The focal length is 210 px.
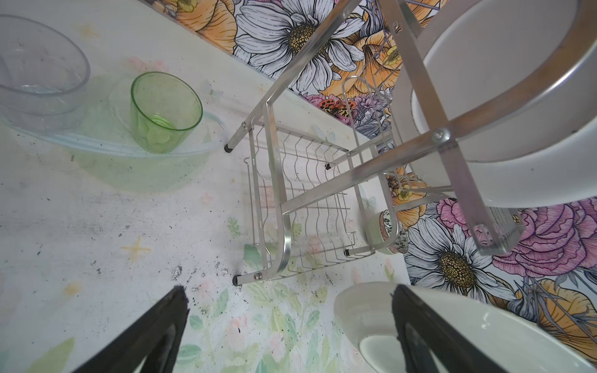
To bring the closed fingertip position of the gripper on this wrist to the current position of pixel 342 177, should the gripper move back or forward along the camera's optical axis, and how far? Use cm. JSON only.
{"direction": "forward", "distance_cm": 9.7}

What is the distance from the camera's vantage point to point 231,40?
51.8 centimetres

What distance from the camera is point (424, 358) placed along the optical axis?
8.1 centimetres

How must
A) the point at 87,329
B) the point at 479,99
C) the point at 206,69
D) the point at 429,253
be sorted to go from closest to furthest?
1. the point at 479,99
2. the point at 87,329
3. the point at 206,69
4. the point at 429,253

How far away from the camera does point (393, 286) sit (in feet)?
0.65

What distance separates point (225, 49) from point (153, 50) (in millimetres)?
193

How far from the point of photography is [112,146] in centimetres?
29.4

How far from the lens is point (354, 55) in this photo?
0.58 meters

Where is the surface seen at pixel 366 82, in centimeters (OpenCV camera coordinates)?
(23.5, -28.3, 65.6)

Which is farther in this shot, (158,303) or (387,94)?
(387,94)

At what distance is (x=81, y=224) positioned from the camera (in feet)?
0.81

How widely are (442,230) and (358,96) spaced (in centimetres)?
52.6

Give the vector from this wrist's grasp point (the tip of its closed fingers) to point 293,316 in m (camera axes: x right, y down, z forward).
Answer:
(0.006, 0.187, 0.294)

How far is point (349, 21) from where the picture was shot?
50.3cm

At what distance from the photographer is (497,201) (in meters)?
0.18

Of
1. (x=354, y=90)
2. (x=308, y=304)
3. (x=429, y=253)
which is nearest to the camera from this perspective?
(x=308, y=304)

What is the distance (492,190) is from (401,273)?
2.037 feet

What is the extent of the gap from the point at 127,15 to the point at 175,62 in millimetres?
99

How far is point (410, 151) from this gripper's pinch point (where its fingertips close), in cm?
12.2

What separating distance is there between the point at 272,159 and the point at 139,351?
0.754ft

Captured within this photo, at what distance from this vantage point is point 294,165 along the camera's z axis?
0.53 metres

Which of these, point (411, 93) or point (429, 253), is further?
point (429, 253)

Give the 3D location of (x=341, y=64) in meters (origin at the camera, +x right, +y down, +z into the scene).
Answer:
(0.146, -0.309, 0.604)

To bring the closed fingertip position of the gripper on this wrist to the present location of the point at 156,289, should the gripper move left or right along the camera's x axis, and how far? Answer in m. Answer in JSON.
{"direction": "left", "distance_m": 0.174}

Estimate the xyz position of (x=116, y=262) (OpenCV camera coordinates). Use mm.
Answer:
(-213, 96, 257)

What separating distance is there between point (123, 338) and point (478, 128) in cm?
18.7

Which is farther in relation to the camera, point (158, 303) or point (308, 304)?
point (308, 304)
